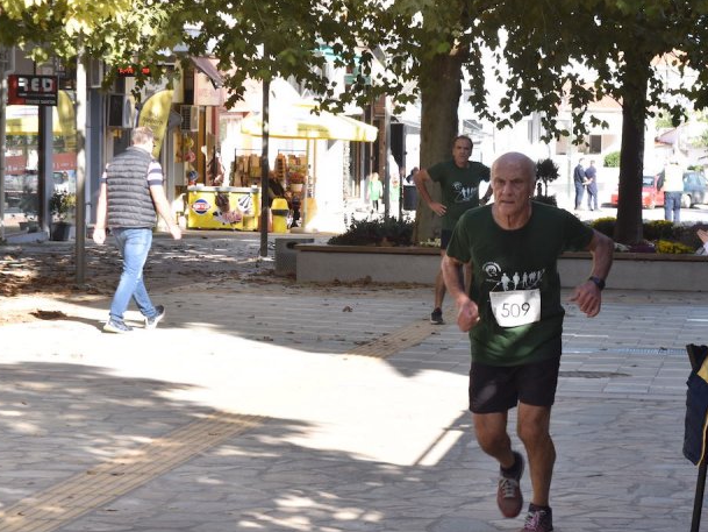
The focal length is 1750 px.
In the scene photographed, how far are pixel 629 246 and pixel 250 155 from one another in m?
24.5

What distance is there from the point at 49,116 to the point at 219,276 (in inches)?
455

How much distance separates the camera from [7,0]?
14.9m

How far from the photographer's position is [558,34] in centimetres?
2368

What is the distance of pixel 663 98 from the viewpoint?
1131 inches

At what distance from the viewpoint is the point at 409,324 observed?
17456 millimetres

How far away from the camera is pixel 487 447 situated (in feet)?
24.8

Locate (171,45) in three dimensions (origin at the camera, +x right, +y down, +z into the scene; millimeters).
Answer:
(-2196, -2648, 21242)

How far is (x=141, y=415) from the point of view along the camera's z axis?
35.9ft

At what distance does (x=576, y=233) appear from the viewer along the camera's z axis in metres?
7.57

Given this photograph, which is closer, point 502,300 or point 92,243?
point 502,300

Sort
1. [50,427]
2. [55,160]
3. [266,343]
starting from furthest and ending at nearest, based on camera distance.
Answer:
[55,160]
[266,343]
[50,427]

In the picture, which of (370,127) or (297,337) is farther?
(370,127)

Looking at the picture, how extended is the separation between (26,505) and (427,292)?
45.5 ft

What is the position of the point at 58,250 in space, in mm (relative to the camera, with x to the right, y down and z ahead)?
(-4854, -247, 29047)

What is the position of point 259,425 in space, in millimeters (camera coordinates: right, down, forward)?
(-571, 967, 10636)

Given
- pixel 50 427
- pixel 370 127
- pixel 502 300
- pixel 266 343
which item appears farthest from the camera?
pixel 370 127

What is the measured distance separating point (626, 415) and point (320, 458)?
2600 mm

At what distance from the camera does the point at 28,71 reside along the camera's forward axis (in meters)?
34.6

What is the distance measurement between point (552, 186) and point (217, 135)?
91.8 ft

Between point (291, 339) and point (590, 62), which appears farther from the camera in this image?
point (590, 62)

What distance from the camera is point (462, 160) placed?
16845mm

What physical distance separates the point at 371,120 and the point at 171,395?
53383 millimetres
